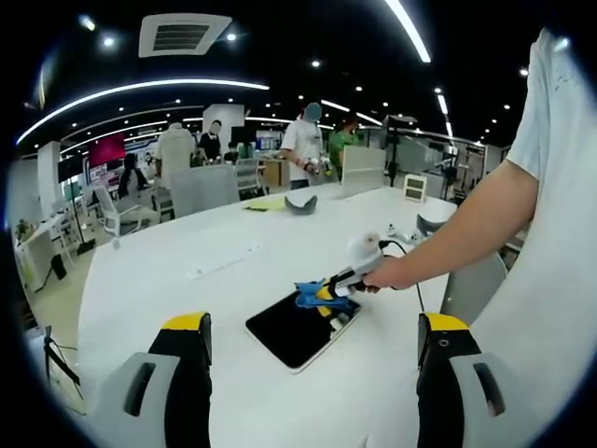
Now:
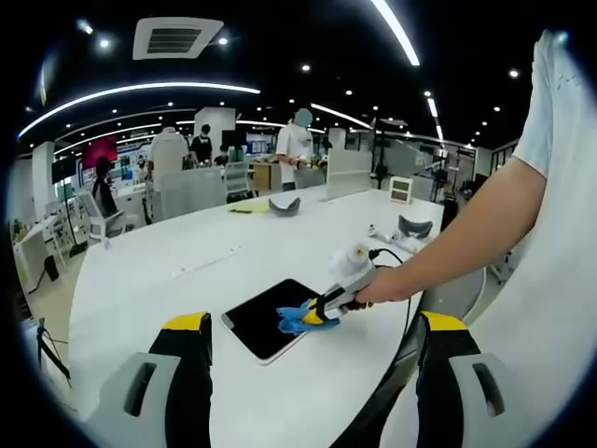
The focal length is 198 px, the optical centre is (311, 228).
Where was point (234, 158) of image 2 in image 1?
[243, 154]
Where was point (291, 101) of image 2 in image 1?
[300, 97]
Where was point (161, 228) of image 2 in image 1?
[173, 226]
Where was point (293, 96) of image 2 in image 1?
[302, 92]
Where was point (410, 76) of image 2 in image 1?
[420, 72]
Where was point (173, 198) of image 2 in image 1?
[182, 195]
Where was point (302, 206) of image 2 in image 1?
[319, 204]
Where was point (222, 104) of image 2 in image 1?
[230, 100]
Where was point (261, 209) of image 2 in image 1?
[276, 207]
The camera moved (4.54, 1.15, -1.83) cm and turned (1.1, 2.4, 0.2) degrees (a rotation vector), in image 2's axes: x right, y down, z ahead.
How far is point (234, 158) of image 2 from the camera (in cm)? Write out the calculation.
Same point in image 1: (243, 154)
Lens distortion: too large to triangulate
Depth ≈ 380.7 cm
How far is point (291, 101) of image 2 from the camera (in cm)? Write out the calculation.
Same point in image 1: (300, 97)
Lens distortion: too large to triangulate
Depth ≈ 495.8 cm
